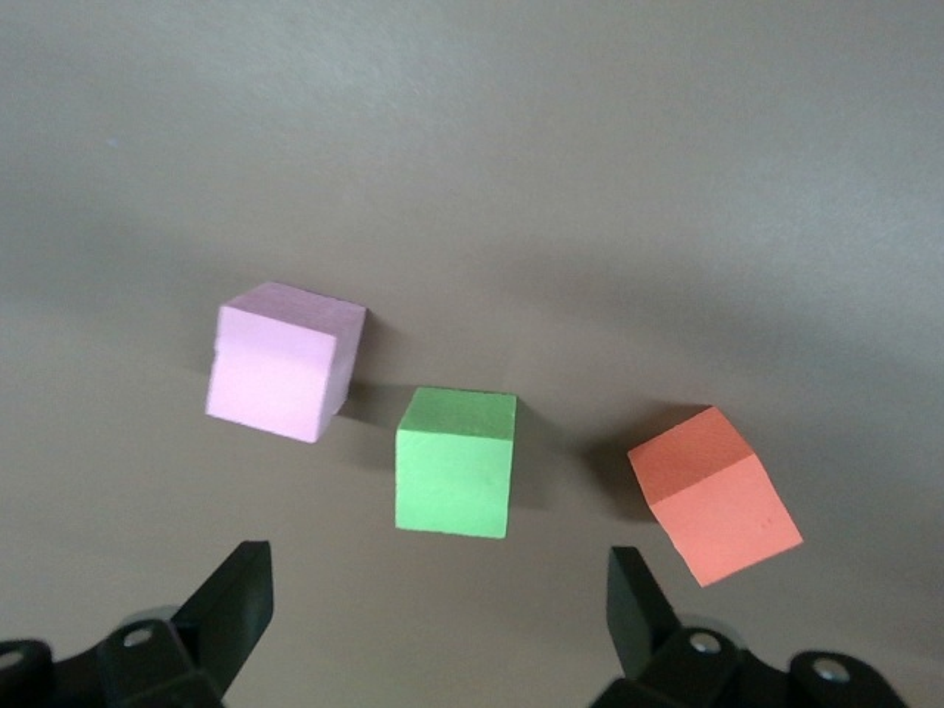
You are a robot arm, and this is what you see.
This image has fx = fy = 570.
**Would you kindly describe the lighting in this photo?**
The lighting is uneven, with brighter patches near the top and soft shadows across the grey surface.

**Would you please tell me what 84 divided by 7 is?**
It is 12.

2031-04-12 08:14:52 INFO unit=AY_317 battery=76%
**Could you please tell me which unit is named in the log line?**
The unit named in the log line is AY_317.

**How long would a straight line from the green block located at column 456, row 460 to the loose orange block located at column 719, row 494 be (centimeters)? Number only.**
13.8

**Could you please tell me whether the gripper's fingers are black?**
Yes, they are black.

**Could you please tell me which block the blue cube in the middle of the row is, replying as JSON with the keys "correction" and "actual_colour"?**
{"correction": "The middle cube is not blue.", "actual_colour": "green"}

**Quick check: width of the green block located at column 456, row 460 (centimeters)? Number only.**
6.2

